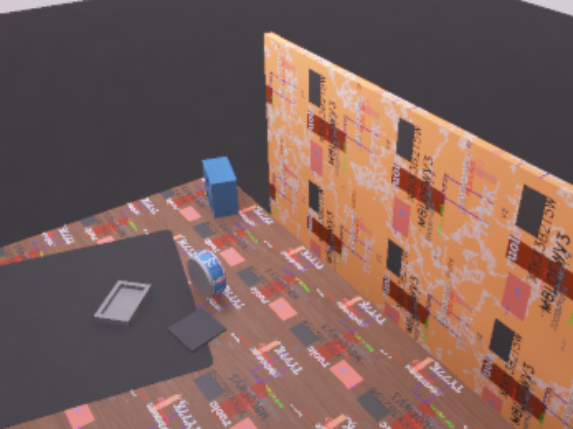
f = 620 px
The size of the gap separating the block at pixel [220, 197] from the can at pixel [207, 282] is 18.9 cm.
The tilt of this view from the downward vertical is 54°.
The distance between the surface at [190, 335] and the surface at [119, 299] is 16.9 cm.
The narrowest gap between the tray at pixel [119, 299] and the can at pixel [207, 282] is 7.1 cm.
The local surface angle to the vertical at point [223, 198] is 0°.
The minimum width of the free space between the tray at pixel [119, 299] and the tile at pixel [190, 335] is 6.8 cm.
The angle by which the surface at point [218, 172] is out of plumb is 89°.
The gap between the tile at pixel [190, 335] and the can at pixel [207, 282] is 2.2 cm.
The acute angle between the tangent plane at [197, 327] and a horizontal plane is 0°.
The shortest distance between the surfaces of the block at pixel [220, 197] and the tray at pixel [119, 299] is 24.3 cm.
